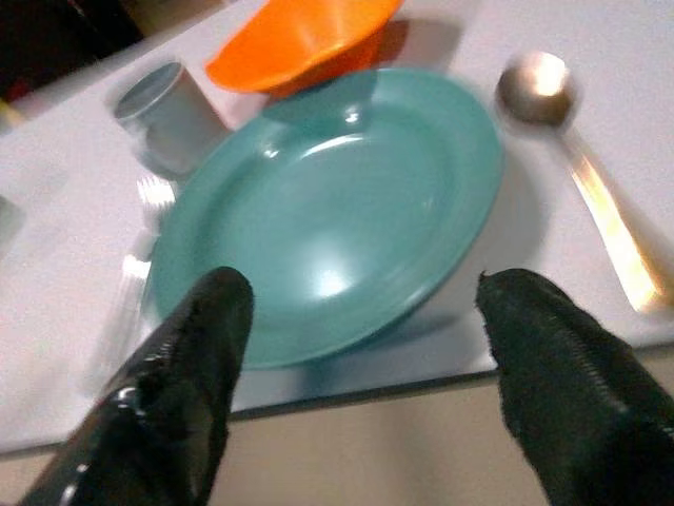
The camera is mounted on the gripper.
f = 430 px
Between the spot at column 513, row 415 and the spot at column 491, row 71, what's closest to the camera?
the spot at column 513, row 415
Range to the spot at column 348, row 108? Round it.
12 in
Depth reading at the spot at column 473, row 73? Round it.
11 in
the camera and the spot at column 518, row 33 more than 20 in apart?
no
does the spot at column 11, row 311 exceed 11 in in distance from the camera
yes
Calculate the distance from the spot at column 473, row 73 to the spot at column 518, row 33. Round it.
2 in
What is the direct line distance between the spot at column 22, row 440 and the spot at column 11, row 311? Round it.
6 in
